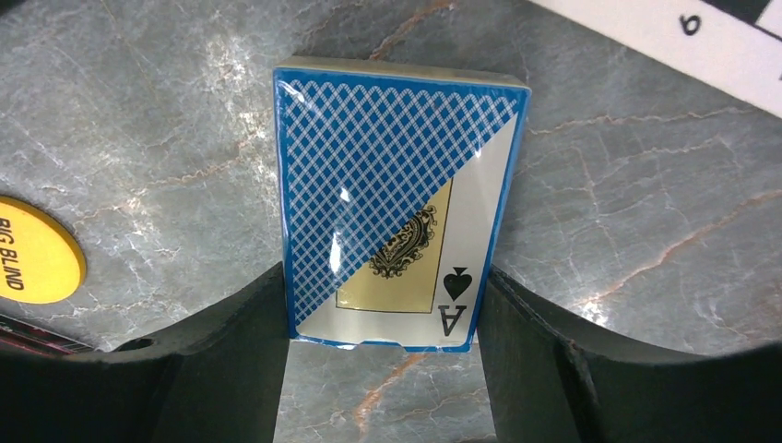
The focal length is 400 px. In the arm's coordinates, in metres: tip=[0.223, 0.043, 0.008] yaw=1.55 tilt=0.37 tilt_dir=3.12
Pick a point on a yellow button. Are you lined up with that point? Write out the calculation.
Yellow button: pixel (41, 257)
Where the gripper would land: (384, 267)
Offset right in the image ≈ -0.128 m
Offset up in the image ≈ 0.005 m
Image right, in the arm's axes = (cos(yaw), sin(yaw)) = (cos(1.55), sin(1.55)) = (0.021, 1.000)
Image up, in the arm's axes = (-sin(yaw), cos(yaw)) = (-1.000, 0.021)
Move = offset right * image right + offset up * image up = -0.128 * (0.021, 1.000) + 0.005 * (-1.000, 0.021) = (-0.008, -0.128) m
New position = tip + move = (0.223, 0.043) + (-0.008, -0.128) = (0.215, -0.085) m
Distance to move = sqrt((-0.008)^2 + (-0.128)^2) = 0.128 m
Lined up (within 0.02 m)? 0.128 >= 0.02, so no
